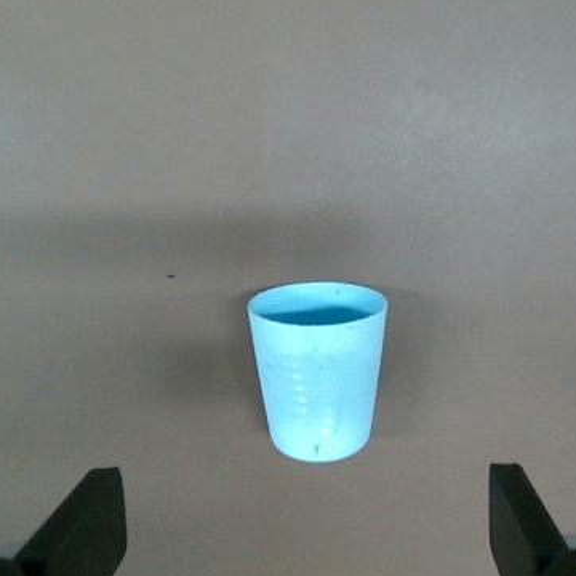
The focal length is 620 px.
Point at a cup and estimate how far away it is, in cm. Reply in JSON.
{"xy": [319, 372], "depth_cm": 30.0}
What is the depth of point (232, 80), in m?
0.345
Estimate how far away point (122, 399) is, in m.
0.369
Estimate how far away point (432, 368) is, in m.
0.362
